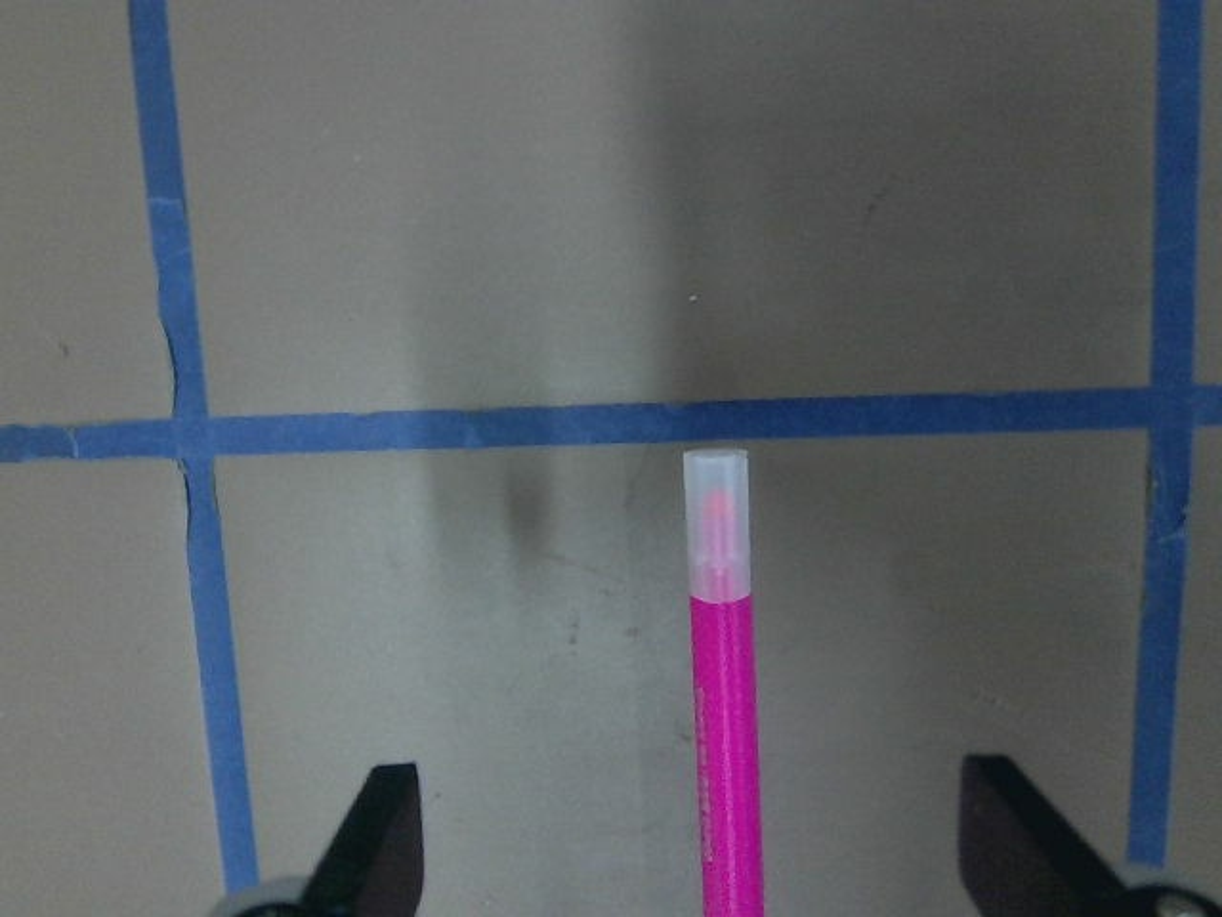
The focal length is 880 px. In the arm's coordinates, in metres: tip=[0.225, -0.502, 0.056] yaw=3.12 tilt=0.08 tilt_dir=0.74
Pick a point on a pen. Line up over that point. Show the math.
Pen: at (715, 472)
Where the gripper would land: (679, 653)
Offset right in the image ≈ 0.007 m
Offset up in the image ≈ 0.047 m
Image right, in the arm's axes = (cos(yaw), sin(yaw)) = (cos(3.12), sin(3.12)) = (-1.000, 0.022)
Image up, in the arm's axes = (-sin(yaw), cos(yaw)) = (-0.022, -1.000)
Move = offset right · image right + offset up · image up = 0.007 · (-1.000, 0.022) + 0.047 · (-0.022, -1.000) = (-0.008, -0.047) m
New position = tip + move = (0.225, -0.502) + (-0.008, -0.047) = (0.217, -0.549) m
Distance to move = √((-0.008)² + (-0.047)²) = 0.048 m
Lined up before the move (within 0.02 m)? 0.048 ≥ 0.02, so no
